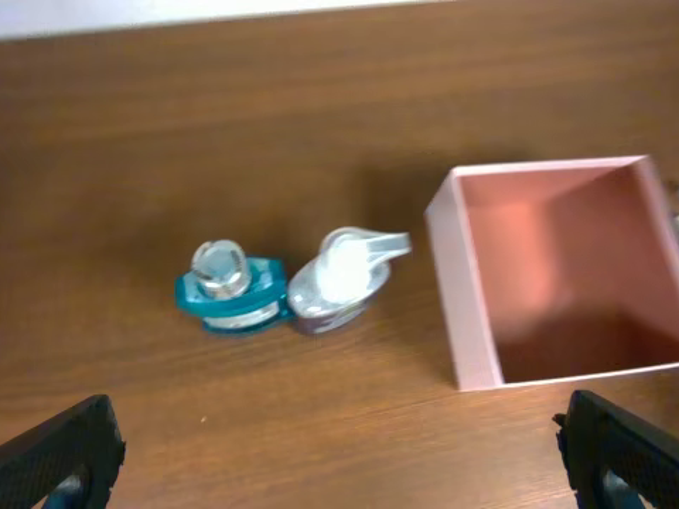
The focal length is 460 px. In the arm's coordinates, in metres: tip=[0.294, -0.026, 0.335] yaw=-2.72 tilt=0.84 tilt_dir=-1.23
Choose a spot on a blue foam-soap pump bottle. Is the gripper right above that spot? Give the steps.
Blue foam-soap pump bottle: at (232, 289)
Going straight down, the gripper lands at: (311, 431)
Offset right in the picture ≈ -0.054 m
Offset up in the picture ≈ 0.081 m
Picture right, in the arm's axes = (cos(yaw), sin(yaw)) = (cos(-2.72), sin(-2.72)) = (-0.912, -0.409)
Picture up, in the arm's axes = (-sin(yaw), cos(yaw)) = (0.409, -0.912)
Move = offset right × picture right + offset up × picture up = -0.054 × (-0.912, -0.409) + 0.081 × (0.409, -0.912) = (0.082, -0.052) m
Goal = tip + move = (0.294, -0.026) + (0.082, -0.052) = (0.376, -0.078) m
Length of the move = √(0.082² + (-0.052)²) = 0.097 m
Lined up (within 0.02 m)? 0.097 ≥ 0.02, so no
